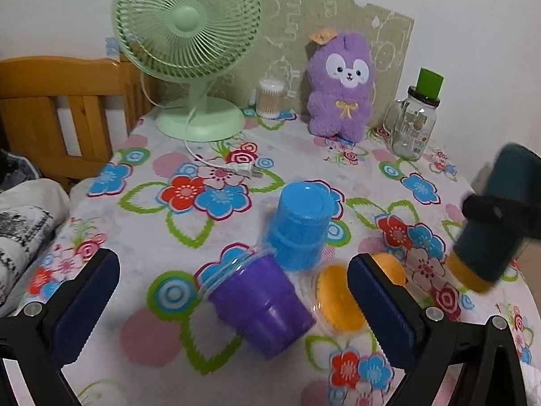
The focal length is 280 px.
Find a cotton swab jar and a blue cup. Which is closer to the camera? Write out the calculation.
Cotton swab jar: at (268, 96), depth: about 53.6 cm
Blue cup: at (300, 226), depth: about 23.7 cm
Depths: 23.7 < 53.6
Answer: blue cup
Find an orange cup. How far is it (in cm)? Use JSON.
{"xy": [341, 299], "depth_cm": 21.6}
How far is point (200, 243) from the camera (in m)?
0.295
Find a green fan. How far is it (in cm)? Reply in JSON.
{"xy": [188, 38], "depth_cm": 32.9}
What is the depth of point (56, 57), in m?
0.517
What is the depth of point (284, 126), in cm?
54.0
